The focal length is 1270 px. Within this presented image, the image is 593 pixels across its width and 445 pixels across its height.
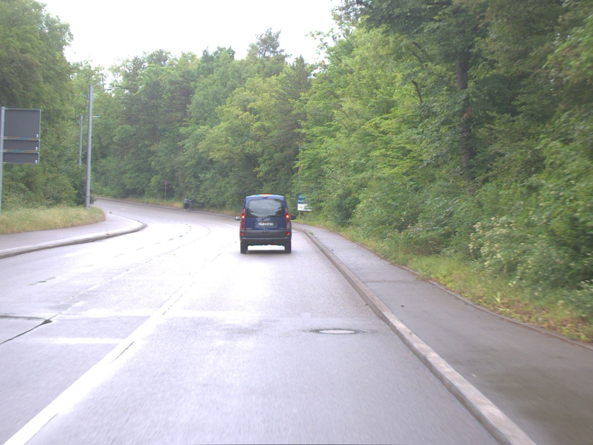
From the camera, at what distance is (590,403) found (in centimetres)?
955

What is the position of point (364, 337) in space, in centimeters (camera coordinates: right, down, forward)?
(81, 137, 1528)

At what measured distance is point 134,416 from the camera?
935 centimetres

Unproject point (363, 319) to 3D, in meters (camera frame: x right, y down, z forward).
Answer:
(0.97, 1.39, 18.46)

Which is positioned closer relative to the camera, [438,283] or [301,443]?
[301,443]

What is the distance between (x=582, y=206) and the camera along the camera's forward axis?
19.2 m

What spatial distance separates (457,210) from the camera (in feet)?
105

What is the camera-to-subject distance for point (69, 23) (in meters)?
79.7

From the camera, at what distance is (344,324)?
17.3 meters

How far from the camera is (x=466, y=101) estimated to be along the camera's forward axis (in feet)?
98.7

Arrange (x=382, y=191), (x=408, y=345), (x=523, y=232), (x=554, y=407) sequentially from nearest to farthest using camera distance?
(x=554, y=407), (x=408, y=345), (x=523, y=232), (x=382, y=191)

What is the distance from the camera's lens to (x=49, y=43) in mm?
74116

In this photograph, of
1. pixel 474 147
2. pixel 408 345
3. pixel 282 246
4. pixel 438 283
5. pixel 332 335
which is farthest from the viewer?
pixel 282 246

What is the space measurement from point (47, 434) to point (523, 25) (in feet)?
51.5

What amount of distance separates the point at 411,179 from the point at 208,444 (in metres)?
38.3

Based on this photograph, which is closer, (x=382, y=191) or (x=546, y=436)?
(x=546, y=436)

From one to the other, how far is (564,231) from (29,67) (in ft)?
186

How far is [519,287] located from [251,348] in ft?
19.1

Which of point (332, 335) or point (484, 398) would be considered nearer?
point (484, 398)

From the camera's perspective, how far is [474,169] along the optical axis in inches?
1228

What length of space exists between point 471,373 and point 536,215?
915 cm

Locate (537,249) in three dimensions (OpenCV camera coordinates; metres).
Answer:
(3.40, 0.37, 17.90)

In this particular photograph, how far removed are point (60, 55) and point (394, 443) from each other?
72.3m
